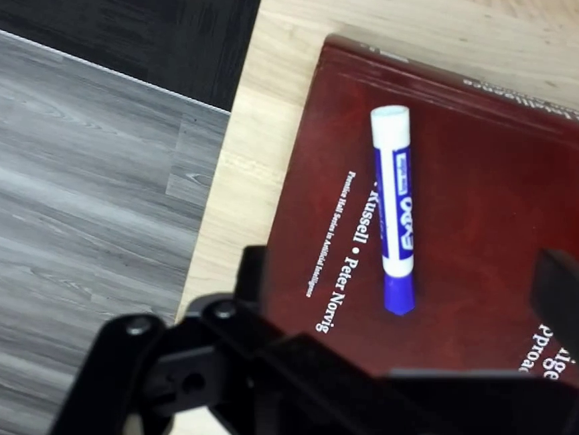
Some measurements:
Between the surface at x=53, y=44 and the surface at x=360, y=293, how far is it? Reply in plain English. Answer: My estimate is 116.0 cm.
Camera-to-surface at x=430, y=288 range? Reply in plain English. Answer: Approximately 29.1 cm.
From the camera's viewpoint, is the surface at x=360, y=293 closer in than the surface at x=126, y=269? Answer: yes
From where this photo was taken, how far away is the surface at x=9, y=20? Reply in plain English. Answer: 117.1 cm or so.
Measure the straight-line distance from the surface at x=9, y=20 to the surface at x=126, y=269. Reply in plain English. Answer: ~68.8 cm
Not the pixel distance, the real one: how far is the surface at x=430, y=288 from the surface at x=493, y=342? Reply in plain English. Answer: The distance is about 5.6 cm.
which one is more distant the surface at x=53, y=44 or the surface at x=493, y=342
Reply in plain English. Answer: The surface at x=53, y=44, it's more distant.
